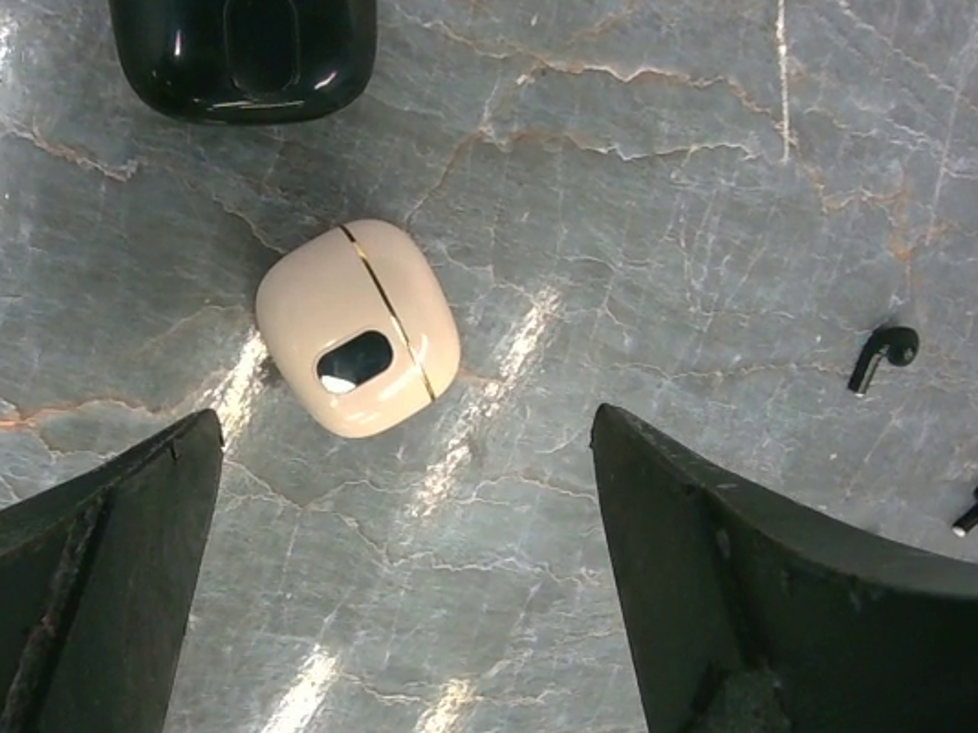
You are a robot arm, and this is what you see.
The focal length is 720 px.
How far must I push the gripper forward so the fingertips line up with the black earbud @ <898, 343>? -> 0.09 m.
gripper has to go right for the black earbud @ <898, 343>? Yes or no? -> yes
